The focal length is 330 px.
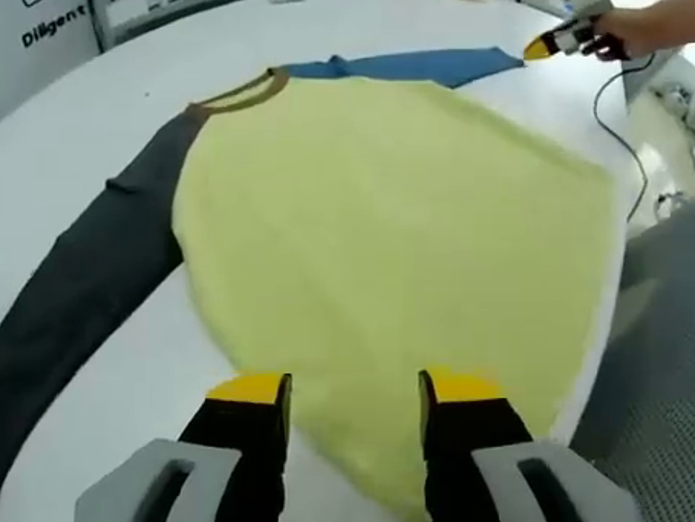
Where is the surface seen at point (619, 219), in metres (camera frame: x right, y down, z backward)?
(0.268, -0.032, -0.237)

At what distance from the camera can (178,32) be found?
0.602m

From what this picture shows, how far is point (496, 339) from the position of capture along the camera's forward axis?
17.8cm

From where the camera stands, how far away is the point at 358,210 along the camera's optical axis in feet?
0.772

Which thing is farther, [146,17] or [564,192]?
[146,17]

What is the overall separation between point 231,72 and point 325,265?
36.5 centimetres

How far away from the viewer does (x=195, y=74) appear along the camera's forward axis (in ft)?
1.316

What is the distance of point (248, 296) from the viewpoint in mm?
193

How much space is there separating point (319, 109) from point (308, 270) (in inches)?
7.82

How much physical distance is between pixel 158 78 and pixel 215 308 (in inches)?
17.79

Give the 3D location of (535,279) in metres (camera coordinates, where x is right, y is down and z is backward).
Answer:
(0.131, 0.016, -0.202)

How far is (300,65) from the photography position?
1.277 feet

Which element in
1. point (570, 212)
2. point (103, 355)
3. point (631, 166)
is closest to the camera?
point (103, 355)

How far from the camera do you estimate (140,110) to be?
0.340 meters

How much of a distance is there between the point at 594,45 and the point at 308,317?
0.521 metres

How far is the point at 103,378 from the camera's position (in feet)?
0.503

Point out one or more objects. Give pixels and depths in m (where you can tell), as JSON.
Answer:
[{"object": "blue sleeve", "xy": [398, 66], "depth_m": 0.392}, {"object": "brown collar", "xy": [248, 89], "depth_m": 0.350}, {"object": "cable", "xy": [614, 133]}, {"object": "dark grey sleeve", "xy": [69, 313]}, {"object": "white table", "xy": [46, 167]}]

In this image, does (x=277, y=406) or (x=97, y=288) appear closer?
(x=277, y=406)
